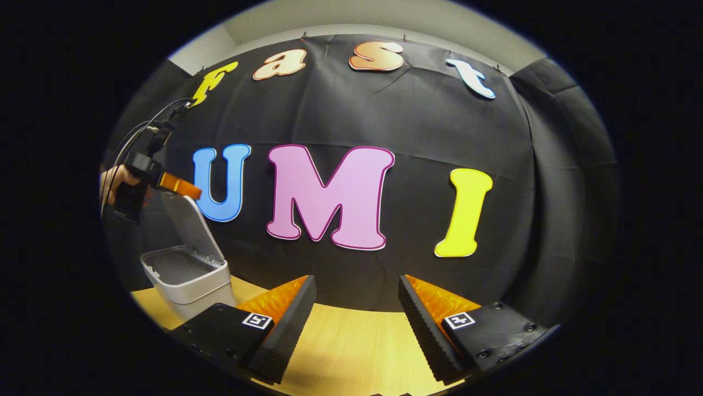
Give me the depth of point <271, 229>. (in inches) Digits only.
19.4
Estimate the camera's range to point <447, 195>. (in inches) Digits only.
17.0
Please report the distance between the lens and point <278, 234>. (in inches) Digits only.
19.4
